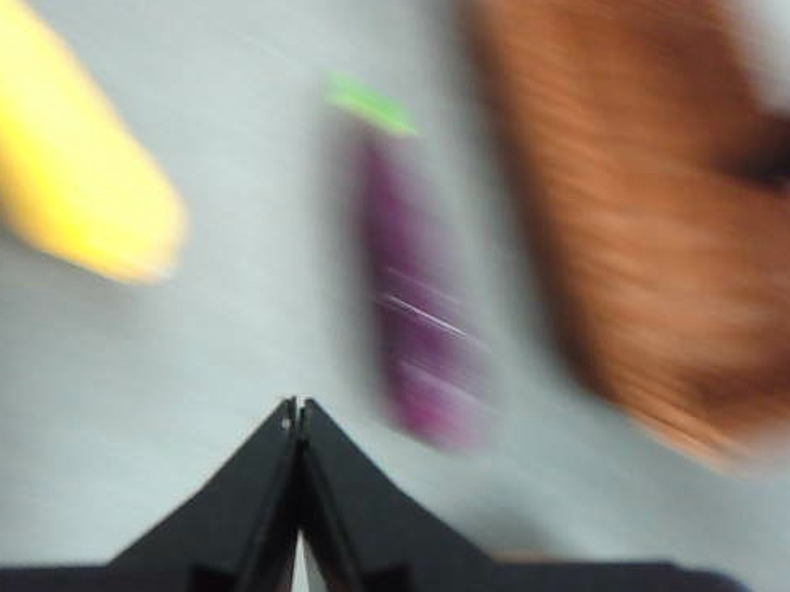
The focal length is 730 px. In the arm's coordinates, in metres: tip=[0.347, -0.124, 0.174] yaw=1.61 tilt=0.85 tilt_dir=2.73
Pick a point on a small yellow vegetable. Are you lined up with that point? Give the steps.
Small yellow vegetable: at (34, 127)
Going straight down, the gripper lands at: (105, 500)
Error right in the image: about -0.045 m
Error up in the image: about 0.124 m
Image right, in the arm's axes = (cos(yaw), sin(yaw)) = (cos(1.61), sin(1.61)) = (-0.039, 0.999)
Image up, in the arm's axes = (-sin(yaw), cos(yaw)) = (-0.999, -0.039)
Move = error right * image right + error up * image up = -0.045 * (-0.039, 0.999) + 0.124 * (-0.999, -0.039) = (-0.122, -0.050) m
Target = tip + move = (0.347, -0.124) + (-0.122, -0.050) = (0.225, -0.174) m
Length of the move = sqrt((-0.122)^2 + (-0.050)^2) = 0.132 m
Lined up (within 0.02 m)? 0.132 >= 0.02, so no
